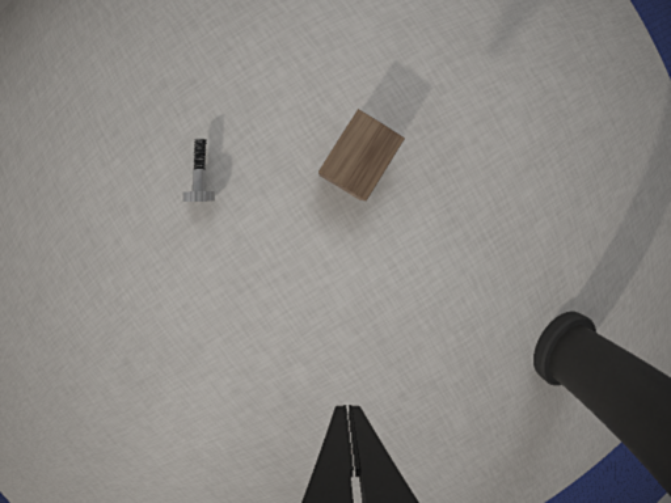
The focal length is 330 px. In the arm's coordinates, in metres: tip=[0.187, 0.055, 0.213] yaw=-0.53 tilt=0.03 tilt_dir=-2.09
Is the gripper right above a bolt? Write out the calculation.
Bolt: at (199, 176)
Spot straight below the gripper: (334, 287)
Error right in the image ≈ -0.117 m
Error up in the image ≈ 0.098 m
Image right, in the arm's axes = (cos(yaw), sin(yaw)) = (cos(-0.53), sin(-0.53)) = (0.863, -0.506)
Image up, in the arm's axes = (-sin(yaw), cos(yaw)) = (0.506, 0.863)
Move = error right * image right + error up * image up = -0.117 * (0.863, -0.506) + 0.098 * (0.506, 0.863) = (-0.051, 0.144) m
New position = tip + move = (0.187, 0.055) + (-0.051, 0.144) = (0.136, 0.199) m
Length of the move = sqrt((-0.051)^2 + 0.144^2) = 0.153 m
Lined up (within 0.02 m)? 0.153 >= 0.02, so no
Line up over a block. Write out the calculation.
Block: at (361, 156)
Spot straight below the gripper: (334, 287)
Error right in the image ≈ 0.015 m
Error up in the image ≈ 0.111 m
Image right, in the arm's axes = (cos(yaw), sin(yaw)) = (cos(-0.53), sin(-0.53)) = (0.863, -0.506)
Image up, in the arm's axes = (-sin(yaw), cos(yaw)) = (0.506, 0.863)
Move = error right * image right + error up * image up = 0.015 * (0.863, -0.506) + 0.111 * (0.506, 0.863) = (0.069, 0.088) m
New position = tip + move = (0.187, 0.055) + (0.069, 0.088) = (0.256, 0.143) m
Length of the move = sqrt(0.069^2 + 0.088^2) = 0.112 m
Already lined up (within 0.02 m)? 0.112 >= 0.02, so no
